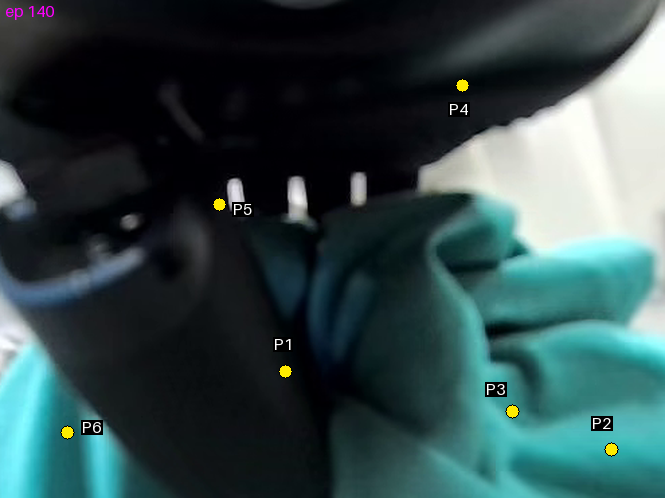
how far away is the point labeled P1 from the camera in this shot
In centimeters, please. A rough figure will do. Close to 7 centimeters.
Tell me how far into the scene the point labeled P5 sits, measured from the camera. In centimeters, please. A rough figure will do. I'd estimate 6 centimeters.
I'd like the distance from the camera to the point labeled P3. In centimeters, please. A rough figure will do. 8 centimeters or so.
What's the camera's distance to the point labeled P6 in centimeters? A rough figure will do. About 8 centimeters from the camera.
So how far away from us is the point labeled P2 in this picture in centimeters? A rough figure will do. Around 7 centimeters.
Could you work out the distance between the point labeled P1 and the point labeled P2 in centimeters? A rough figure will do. 6 centimeters or so.
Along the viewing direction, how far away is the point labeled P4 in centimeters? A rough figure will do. That's 6 centimeters.
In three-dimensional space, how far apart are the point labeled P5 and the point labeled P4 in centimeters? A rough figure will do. Just about 4 centimeters.
